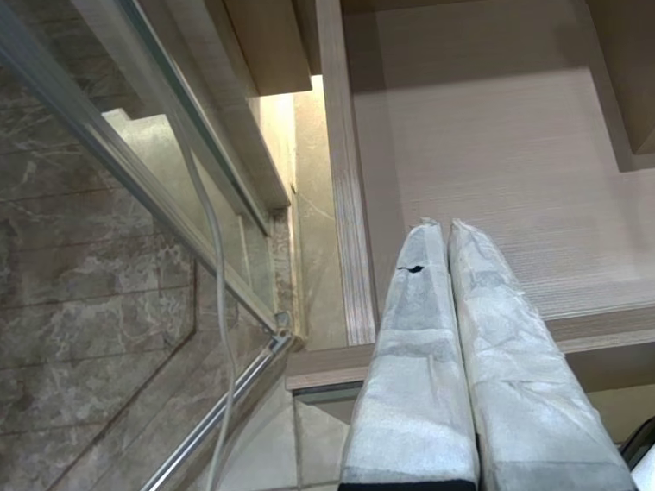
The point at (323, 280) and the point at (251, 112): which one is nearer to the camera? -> the point at (251, 112)
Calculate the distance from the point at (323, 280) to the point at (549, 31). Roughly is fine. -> 40 cm
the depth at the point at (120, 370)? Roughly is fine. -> 69 cm
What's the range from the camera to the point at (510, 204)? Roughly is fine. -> 48 cm
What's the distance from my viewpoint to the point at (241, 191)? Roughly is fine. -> 63 cm
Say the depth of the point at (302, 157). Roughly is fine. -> 83 cm
